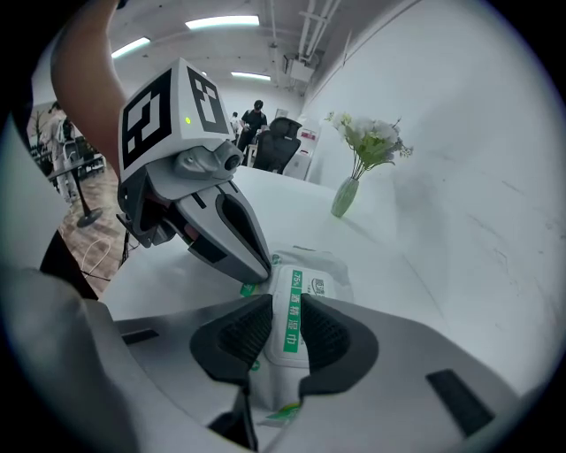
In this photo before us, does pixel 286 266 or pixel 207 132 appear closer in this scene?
pixel 207 132

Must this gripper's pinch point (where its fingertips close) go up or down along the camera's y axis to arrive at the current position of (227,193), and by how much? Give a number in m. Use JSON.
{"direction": "up", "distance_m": 0.090}

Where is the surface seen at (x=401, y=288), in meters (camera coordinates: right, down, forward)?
(0.269, 0.143, 0.233)

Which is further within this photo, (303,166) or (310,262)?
(303,166)

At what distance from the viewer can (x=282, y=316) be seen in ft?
0.339

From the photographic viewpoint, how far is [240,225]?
149 millimetres

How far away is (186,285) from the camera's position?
0.143m

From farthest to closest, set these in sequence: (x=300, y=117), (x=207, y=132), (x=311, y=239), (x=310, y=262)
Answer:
(x=300, y=117) > (x=311, y=239) > (x=310, y=262) > (x=207, y=132)

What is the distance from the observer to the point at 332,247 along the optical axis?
0.296 m

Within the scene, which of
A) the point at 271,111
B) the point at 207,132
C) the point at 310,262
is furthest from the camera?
the point at 271,111

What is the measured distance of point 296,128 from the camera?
1228 mm

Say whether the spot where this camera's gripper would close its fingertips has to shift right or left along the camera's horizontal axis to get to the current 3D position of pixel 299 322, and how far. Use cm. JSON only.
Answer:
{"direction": "right", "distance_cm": 2.0}

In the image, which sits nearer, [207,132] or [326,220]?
[207,132]

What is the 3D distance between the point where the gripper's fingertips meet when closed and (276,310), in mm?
21

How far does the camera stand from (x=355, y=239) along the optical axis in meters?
0.356

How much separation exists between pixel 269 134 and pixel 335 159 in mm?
691

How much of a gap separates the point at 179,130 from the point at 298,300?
0.552ft

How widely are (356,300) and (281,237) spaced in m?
0.181

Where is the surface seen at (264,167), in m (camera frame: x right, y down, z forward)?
(-0.222, -0.687, 1.472)

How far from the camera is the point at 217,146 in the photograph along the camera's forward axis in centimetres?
11.7

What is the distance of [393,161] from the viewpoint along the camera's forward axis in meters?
0.437

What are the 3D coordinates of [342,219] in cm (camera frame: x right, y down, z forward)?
(20.3, -2.4, 44.0)

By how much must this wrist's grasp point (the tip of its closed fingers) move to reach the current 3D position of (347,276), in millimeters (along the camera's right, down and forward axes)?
(92, 14, 58)

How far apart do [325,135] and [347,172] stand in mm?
905

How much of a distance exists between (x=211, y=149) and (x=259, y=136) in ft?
4.332

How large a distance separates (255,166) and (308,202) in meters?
1.182

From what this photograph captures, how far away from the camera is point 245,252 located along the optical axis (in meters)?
0.127
